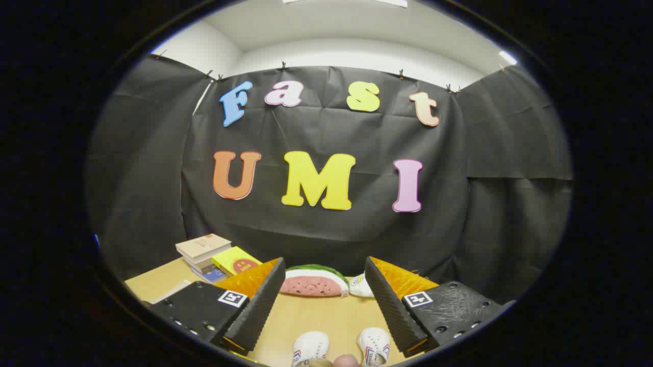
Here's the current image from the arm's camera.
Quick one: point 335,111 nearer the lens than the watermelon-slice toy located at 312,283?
no
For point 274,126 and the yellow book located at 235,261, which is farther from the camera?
point 274,126
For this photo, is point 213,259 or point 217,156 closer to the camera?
point 213,259
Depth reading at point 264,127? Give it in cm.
84.7
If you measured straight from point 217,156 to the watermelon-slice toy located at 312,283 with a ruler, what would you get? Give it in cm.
96.9
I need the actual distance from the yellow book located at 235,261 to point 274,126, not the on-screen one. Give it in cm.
81.9
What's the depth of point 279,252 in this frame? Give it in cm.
78.7
